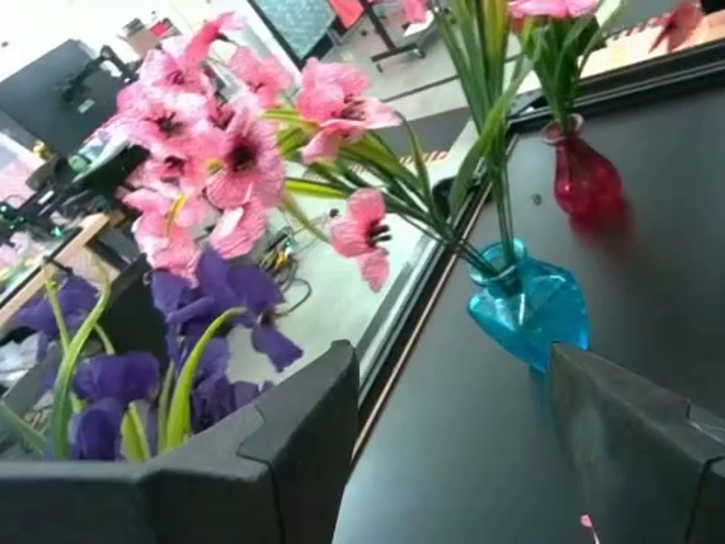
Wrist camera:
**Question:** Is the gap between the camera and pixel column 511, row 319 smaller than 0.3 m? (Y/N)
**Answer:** N

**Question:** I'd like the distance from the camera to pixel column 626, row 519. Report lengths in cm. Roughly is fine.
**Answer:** roughly 7 cm

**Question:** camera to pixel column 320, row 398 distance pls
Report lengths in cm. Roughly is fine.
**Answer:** roughly 8 cm

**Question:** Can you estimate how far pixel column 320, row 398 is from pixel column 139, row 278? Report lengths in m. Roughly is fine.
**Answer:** roughly 2.65 m

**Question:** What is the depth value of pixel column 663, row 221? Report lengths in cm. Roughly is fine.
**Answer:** roughly 44 cm

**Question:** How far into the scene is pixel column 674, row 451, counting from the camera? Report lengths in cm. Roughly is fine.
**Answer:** roughly 6 cm

